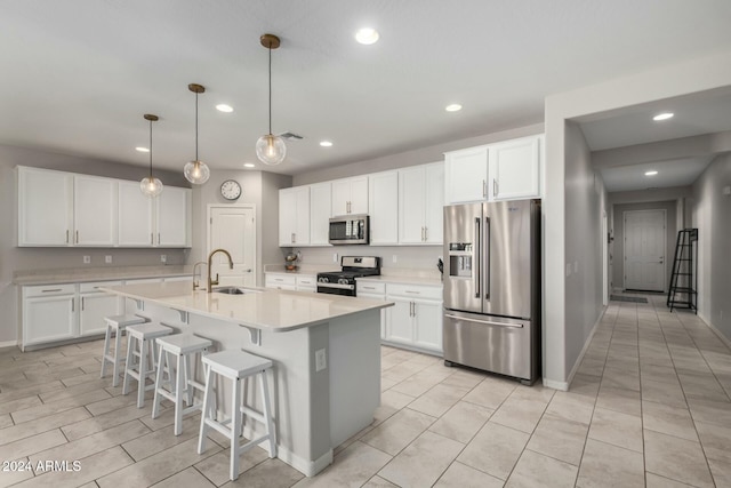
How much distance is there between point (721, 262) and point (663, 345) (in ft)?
5.05

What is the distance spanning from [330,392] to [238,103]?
2.68 m

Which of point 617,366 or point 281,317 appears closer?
point 281,317

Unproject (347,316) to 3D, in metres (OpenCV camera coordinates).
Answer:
(-0.11, 0.45, 2.24)

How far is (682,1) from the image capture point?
1960mm

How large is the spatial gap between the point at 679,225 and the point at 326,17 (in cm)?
1006

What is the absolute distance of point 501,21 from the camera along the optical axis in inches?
84.1

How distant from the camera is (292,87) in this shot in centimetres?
303

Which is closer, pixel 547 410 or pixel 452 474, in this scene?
pixel 452 474

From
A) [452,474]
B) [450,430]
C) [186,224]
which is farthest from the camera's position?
[186,224]

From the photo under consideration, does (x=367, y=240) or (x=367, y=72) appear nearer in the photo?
(x=367, y=72)

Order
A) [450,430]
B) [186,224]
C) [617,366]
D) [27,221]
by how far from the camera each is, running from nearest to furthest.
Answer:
[450,430]
[617,366]
[27,221]
[186,224]

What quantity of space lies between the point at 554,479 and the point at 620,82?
2968mm

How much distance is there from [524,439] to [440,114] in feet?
9.65

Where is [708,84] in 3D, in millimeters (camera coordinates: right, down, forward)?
(2485, -1158, 2582)

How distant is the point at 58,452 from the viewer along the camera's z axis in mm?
2260

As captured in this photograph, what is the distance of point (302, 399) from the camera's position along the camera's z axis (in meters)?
2.07

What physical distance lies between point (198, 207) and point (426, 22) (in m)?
5.17

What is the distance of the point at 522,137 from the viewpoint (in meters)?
3.68

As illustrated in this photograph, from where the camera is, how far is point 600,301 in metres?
6.48

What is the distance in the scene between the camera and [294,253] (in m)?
6.61

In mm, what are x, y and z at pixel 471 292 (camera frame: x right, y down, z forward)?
(1057, 480, 3566)

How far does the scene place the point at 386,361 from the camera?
13.0 ft
